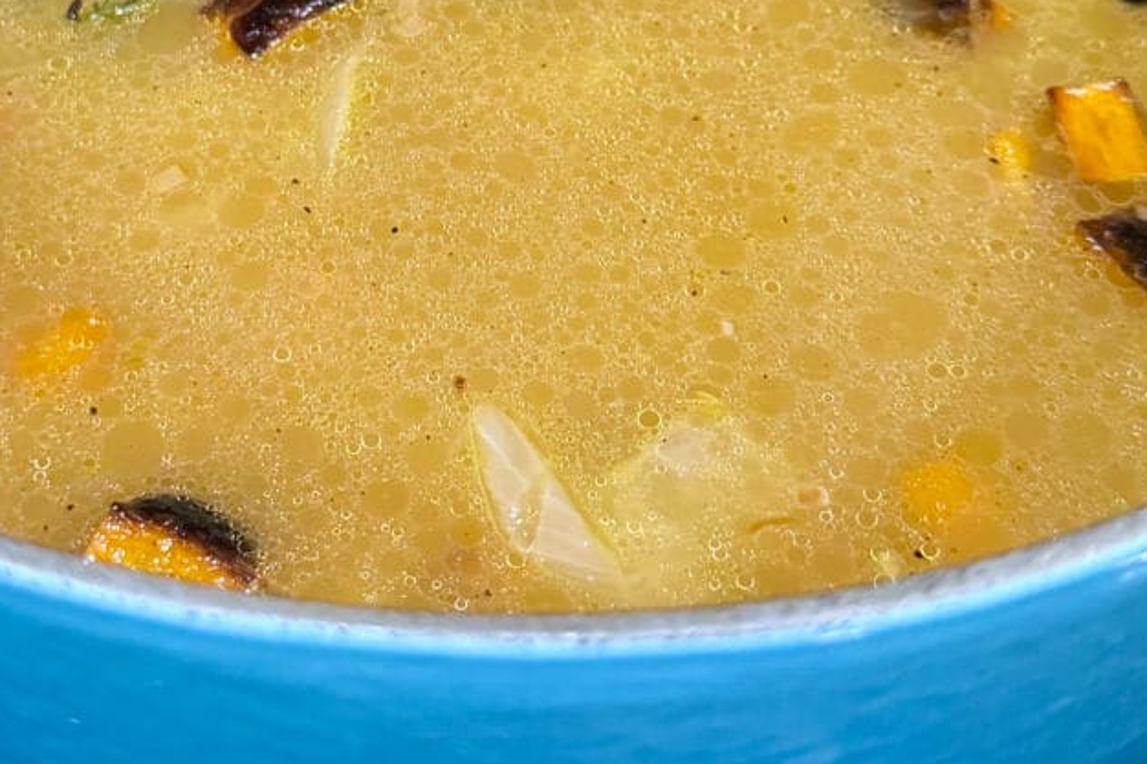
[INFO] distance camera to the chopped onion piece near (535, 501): 16.2 inches
